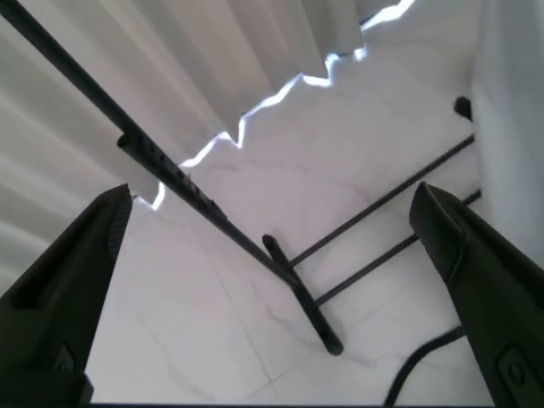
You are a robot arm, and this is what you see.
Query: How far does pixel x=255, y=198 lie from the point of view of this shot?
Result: I'd say 128.7 centimeters.
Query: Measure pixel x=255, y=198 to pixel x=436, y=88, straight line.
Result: About 68.9 centimeters, straight-line.
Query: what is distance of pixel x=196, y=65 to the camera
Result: Looks like 122.5 centimeters.
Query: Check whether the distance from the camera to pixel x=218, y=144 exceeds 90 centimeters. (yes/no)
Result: Yes
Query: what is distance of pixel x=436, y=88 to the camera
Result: 124.5 centimeters, roughly.
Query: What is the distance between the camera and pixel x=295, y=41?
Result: That's 131.8 centimeters.
